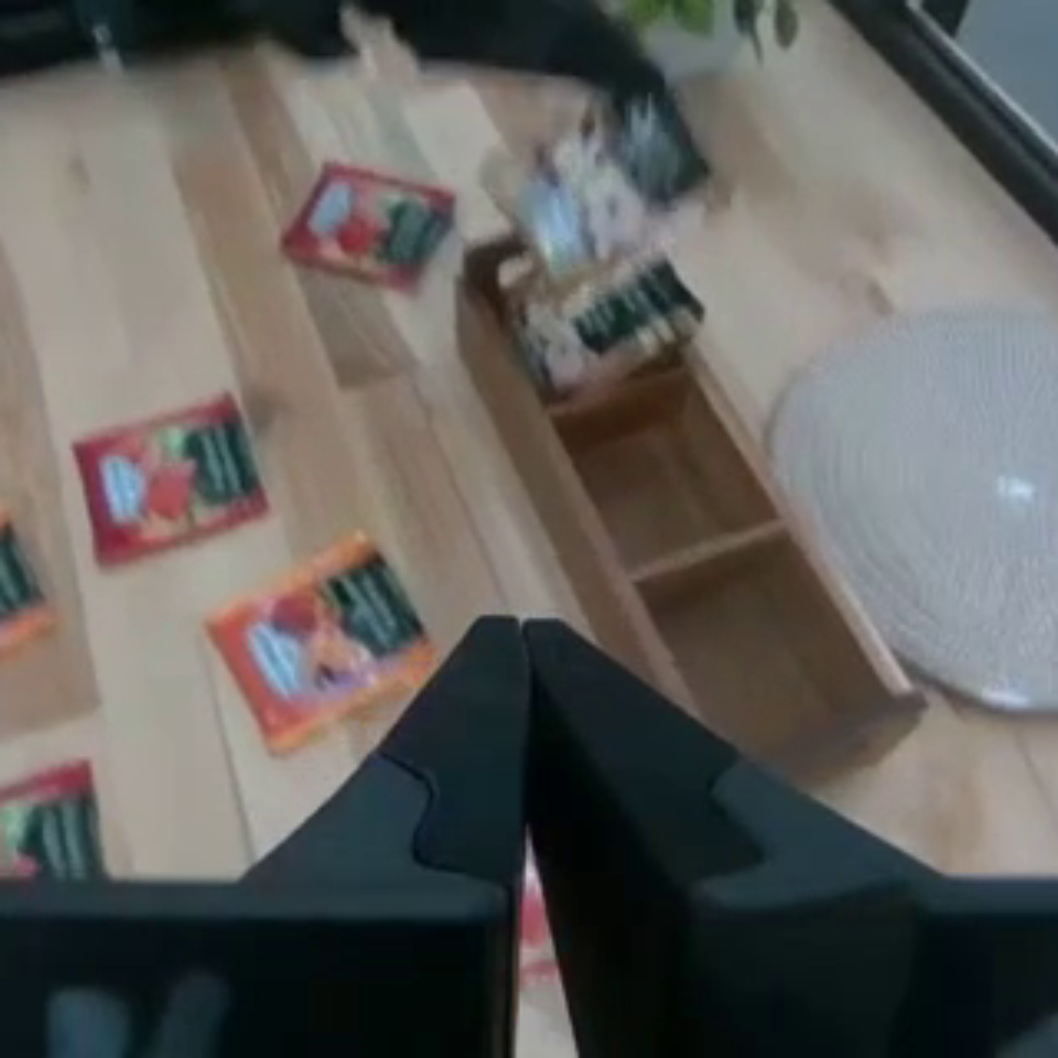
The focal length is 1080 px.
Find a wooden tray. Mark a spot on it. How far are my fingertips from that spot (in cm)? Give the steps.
Where the fingertips would meet: at (518, 654), depth ≈ 10.9 cm
Wooden tray: at (719, 610), depth ≈ 41.7 cm
Ahead = object depth - fingertip depth = 41.7 - 10.9 = 30.8 cm
Right of the fingertips ≈ 10.8 cm
Down from the fingertips ≈ 3.5 cm
Straight-line distance = √(ahead² + right² + down²) = √(30.8² + 10.8² + 3.5²) = 32.8 cm
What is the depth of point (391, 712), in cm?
40.9
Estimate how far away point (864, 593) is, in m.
0.420
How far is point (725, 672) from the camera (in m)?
0.405
